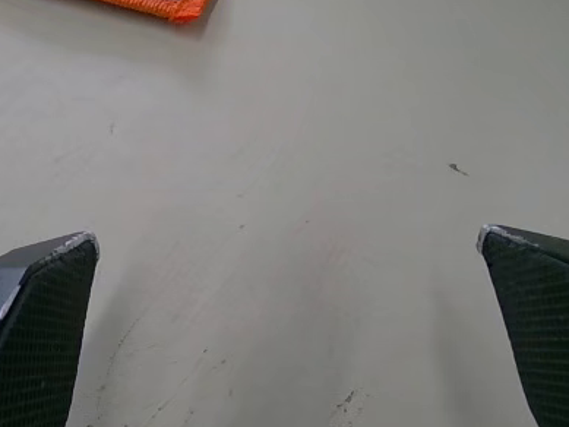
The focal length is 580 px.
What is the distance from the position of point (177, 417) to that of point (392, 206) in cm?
7.3

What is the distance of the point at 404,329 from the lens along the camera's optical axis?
125 millimetres

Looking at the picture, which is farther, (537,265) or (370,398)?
(370,398)

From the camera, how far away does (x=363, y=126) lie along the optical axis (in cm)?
16.1

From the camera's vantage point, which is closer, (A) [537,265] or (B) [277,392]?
(A) [537,265]

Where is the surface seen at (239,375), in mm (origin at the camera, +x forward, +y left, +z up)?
(112, 9, -31)

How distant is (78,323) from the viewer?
91mm

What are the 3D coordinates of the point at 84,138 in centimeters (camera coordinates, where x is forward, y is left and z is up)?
(13.8, 5.0, 1.9)

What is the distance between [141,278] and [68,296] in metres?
0.03

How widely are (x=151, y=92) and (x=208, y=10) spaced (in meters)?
0.04

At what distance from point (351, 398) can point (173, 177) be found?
0.06 m

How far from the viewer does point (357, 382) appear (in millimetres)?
116

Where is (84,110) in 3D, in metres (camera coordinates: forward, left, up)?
(0.143, 0.052, 0.027)

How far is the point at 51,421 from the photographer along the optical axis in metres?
0.08

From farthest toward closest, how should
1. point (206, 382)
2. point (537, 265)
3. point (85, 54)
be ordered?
point (85, 54) > point (206, 382) > point (537, 265)

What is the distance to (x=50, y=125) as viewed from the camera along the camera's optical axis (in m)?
0.14

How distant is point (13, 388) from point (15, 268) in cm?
1.6

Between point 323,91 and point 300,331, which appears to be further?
point 323,91

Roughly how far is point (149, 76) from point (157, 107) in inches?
0.48

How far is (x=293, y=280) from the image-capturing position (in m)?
0.13

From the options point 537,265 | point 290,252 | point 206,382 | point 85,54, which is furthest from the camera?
point 85,54

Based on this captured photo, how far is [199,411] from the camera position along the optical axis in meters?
0.11

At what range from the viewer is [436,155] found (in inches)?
6.28
